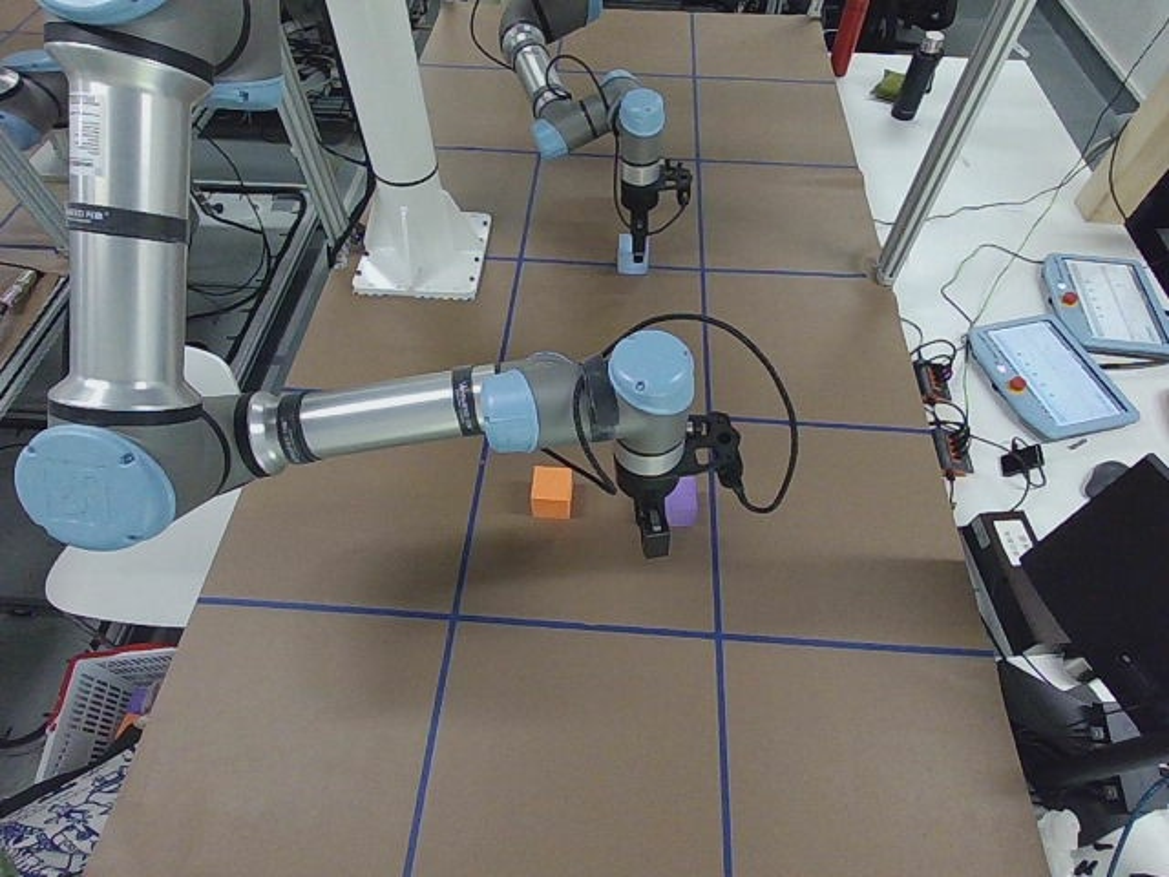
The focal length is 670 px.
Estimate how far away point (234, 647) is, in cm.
99.3
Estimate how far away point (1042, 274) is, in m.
1.598
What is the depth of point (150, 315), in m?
0.572
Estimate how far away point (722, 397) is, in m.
1.260
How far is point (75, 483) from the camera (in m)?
0.557
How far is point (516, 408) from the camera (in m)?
0.597
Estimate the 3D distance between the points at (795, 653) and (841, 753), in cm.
14.0
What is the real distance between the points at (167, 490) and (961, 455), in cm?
127.6
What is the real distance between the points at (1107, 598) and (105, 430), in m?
1.143
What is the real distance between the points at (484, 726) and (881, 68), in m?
2.250
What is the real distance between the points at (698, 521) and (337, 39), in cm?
96.5
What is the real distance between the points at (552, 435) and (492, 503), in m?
0.553
